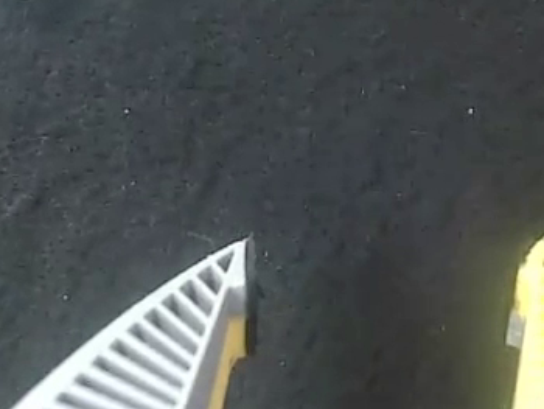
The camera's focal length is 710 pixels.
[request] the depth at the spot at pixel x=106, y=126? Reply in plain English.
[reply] Approximately 7.4 in.
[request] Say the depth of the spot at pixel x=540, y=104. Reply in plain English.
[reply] The spot at pixel x=540, y=104 sits about 7.5 in away.
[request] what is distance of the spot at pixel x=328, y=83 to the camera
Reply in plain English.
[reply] It's about 7.6 in away.
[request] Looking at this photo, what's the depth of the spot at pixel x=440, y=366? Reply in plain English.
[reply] 6.6 in.
